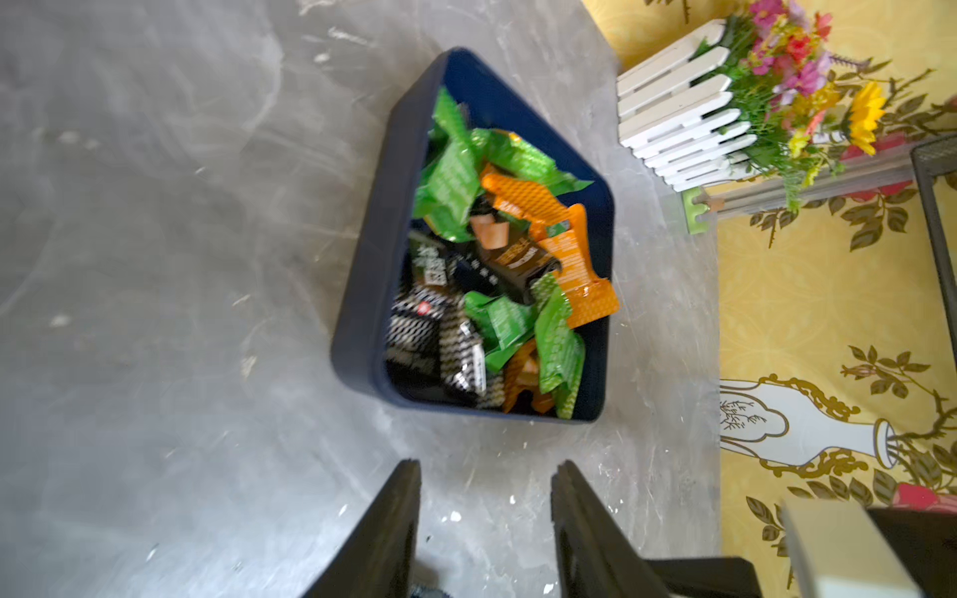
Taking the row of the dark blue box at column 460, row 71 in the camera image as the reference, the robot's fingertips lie below it.
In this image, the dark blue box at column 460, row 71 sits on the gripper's left.
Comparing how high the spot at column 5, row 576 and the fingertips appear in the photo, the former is lower.
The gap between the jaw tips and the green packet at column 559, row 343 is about 15 cm.
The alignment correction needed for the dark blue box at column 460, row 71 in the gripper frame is 1 cm to the left and 11 cm up.
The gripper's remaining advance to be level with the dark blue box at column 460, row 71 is 17 cm.
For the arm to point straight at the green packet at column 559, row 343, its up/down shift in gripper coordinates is 5 cm down.
